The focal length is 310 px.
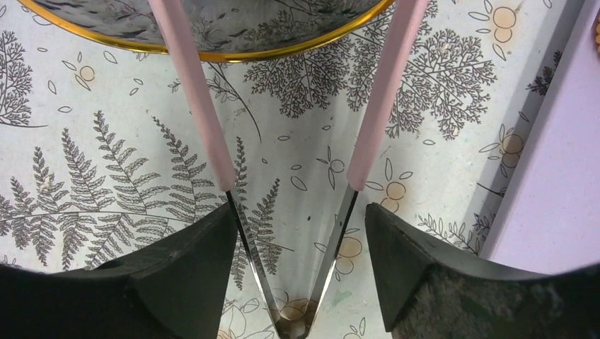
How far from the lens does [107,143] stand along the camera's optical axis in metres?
0.152

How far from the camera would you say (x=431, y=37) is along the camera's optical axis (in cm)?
14.4

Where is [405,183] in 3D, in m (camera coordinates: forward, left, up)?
(0.151, -0.051, -0.005)

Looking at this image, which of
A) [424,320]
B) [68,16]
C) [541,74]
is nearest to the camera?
[424,320]

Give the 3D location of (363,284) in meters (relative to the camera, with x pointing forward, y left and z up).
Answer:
(0.156, -0.031, -0.057)

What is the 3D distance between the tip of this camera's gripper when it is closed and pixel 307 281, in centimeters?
3.8

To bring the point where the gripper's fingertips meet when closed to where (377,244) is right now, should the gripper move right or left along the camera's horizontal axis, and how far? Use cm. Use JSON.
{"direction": "right", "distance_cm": 3.1}

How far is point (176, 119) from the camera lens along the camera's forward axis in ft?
0.493

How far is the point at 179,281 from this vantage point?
0.081 metres

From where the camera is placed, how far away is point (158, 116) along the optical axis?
150mm

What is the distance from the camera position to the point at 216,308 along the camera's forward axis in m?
0.115

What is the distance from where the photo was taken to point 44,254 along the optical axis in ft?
0.520

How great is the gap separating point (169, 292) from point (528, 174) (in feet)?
0.524

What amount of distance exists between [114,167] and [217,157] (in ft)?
0.202

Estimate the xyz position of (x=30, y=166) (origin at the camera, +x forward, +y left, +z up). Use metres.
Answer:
(0.154, 0.139, 0.003)

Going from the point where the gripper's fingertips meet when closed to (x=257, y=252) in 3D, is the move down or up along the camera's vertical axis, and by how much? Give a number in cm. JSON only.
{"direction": "down", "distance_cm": 2.2}

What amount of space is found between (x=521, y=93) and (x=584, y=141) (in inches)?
1.46

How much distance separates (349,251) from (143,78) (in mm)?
134

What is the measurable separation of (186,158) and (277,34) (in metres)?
0.075

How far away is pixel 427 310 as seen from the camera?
0.248 feet

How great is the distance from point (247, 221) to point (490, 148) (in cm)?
12.5

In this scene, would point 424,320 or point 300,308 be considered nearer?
point 424,320

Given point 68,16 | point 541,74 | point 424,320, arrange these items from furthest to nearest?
point 541,74
point 68,16
point 424,320

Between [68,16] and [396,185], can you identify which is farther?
[396,185]

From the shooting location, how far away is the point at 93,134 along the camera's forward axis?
152 millimetres

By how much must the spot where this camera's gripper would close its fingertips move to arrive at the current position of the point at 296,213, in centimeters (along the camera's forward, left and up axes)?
(0.4, 0.2, -0.2)

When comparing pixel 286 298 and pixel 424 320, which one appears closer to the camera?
pixel 424 320
